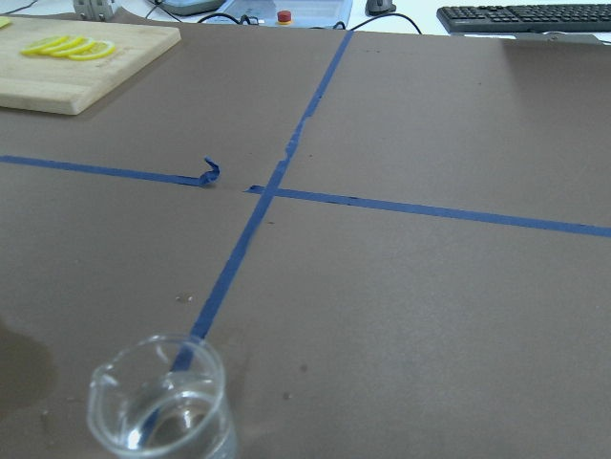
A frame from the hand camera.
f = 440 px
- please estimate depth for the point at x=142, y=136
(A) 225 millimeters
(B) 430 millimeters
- B
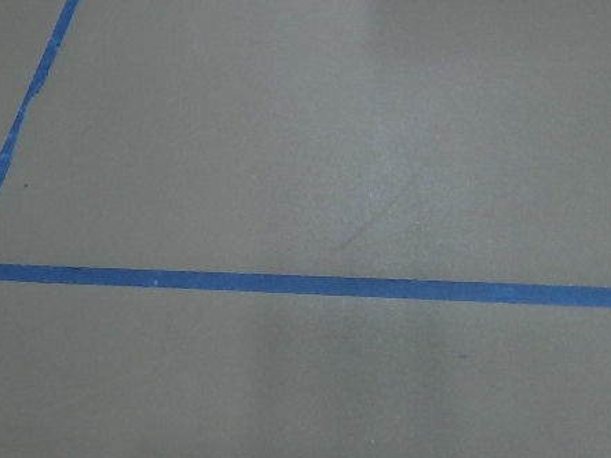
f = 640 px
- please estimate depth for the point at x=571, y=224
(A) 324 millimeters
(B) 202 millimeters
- A
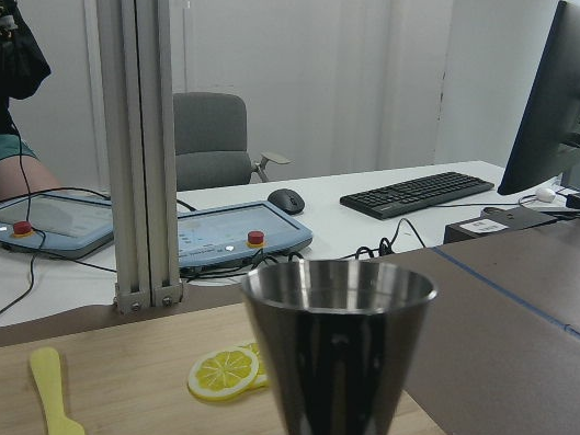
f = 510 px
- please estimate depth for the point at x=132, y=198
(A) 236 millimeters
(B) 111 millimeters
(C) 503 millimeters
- C
